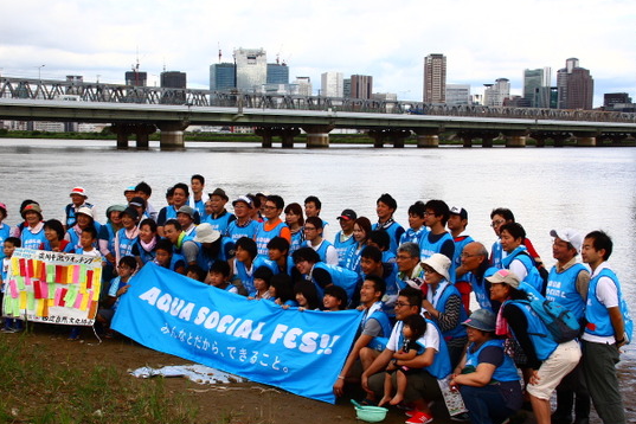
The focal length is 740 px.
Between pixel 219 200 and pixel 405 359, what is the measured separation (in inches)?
179

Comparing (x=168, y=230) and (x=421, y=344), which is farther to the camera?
(x=168, y=230)

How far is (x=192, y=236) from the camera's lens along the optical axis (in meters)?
9.46

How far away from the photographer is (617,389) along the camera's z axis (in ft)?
19.6

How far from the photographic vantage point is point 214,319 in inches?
309

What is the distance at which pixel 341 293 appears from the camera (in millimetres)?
7202

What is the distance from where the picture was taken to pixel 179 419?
19.3 feet

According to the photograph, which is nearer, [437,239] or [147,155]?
[437,239]

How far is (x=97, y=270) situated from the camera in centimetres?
870

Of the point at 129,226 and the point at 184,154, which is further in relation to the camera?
the point at 184,154

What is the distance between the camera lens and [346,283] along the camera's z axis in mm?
7807

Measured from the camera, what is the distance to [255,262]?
27.3 feet

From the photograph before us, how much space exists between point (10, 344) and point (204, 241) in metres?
2.48

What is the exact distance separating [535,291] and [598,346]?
64 centimetres

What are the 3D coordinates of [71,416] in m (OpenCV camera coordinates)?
(-1.92, 1.60, 5.66)

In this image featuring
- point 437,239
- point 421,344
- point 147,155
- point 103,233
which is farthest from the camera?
point 147,155

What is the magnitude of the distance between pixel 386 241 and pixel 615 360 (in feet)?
9.16

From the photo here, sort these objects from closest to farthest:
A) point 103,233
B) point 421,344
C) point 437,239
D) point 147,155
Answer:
point 421,344, point 437,239, point 103,233, point 147,155

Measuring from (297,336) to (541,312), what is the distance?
241 centimetres

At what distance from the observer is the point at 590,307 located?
19.4ft

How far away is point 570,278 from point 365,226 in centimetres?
276

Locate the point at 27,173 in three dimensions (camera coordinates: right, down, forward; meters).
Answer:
(-16.56, -2.20, 41.52)

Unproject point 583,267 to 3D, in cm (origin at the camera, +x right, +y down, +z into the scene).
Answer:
(217, 45, 609)
